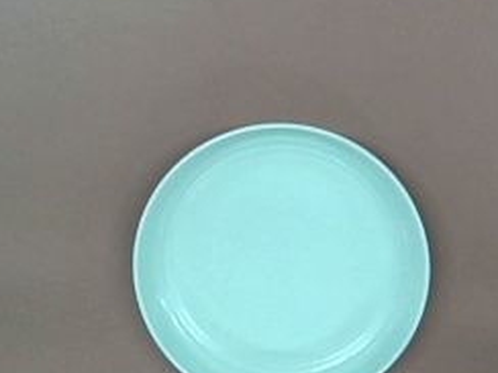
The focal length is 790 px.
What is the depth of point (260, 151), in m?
0.535
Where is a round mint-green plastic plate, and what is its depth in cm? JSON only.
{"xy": [282, 255], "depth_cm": 54.9}
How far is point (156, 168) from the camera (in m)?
0.546
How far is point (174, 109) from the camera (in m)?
0.540
